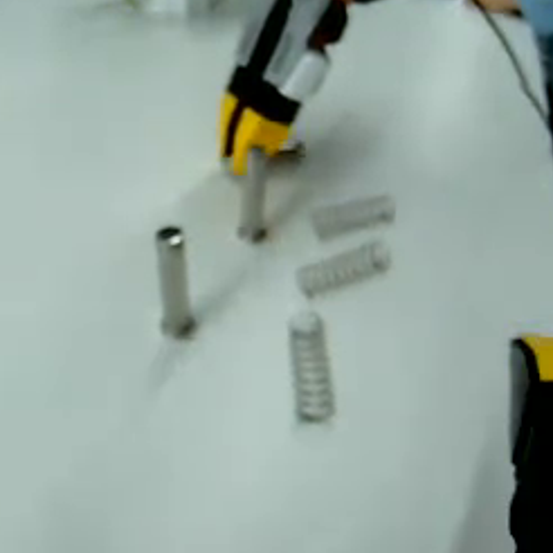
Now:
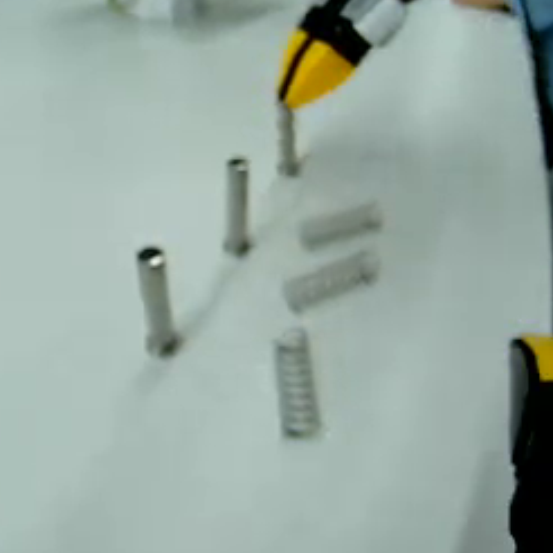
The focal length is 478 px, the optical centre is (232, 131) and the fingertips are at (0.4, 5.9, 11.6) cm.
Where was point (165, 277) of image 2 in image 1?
[183, 257]
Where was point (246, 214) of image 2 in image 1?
[261, 201]
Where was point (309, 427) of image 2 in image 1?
[323, 412]
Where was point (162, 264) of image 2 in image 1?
[181, 243]
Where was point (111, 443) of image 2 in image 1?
[122, 428]
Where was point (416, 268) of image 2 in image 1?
[427, 259]
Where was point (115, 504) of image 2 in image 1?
[124, 490]
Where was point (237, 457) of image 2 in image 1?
[248, 445]
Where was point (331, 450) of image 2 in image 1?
[342, 439]
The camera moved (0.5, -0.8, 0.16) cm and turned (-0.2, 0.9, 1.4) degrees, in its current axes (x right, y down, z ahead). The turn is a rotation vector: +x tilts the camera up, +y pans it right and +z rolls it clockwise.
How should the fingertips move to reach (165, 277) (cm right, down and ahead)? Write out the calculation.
Same point in image 1: (183, 257)
Lens distortion: too large to triangulate
Depth by eye ≈ 18.8 cm
Right of the camera ≈ -2.7 cm
Down from the camera ≈ 6.0 cm
From the fingertips = (right, down, depth) − fingertips = (-2.7, 6.0, 18.8) − (0.4, 5.9, 11.6) = (-3.1, 0.1, 7.2) cm
Between the fingers? no
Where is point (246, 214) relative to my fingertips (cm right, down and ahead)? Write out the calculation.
Same point in image 1: (261, 201)
Lens distortion: small
Corrected for the turn = (261, 201) rotated by (0.2, -0.9, -1.4) degrees = (255, 199)
Parallax in y = 199 − 214 = -15 px
Pixels from centre = 199 − 131 = 68 px
Depth = (focal length × move down − pixels from centre × move ahead) ÷ parallax = (478 × (-0.8) − 68 × 0.16) ÷ (-15) = (-382.4 − 10.88) ÷ (-15) = -393.28 ÷ (-15) = 26.2 cm
Right of the camera = (x − centre x) × depth ÷ focal length = (246 − 232) × 26.2 ÷ 478 = 0.8 cm
Down from the camera = (y − centre y) × depth ÷ focal length = (214 − 131) × 26.2 ÷ 478 = 4.5 cm
From the fingertips = (right, down, depth) − fingertips = (0.8, 4.5, 26.2) − (0.4, 5.9, 11.6) = (0.4, -1.4, 14.6) cm
Between the fingers? no
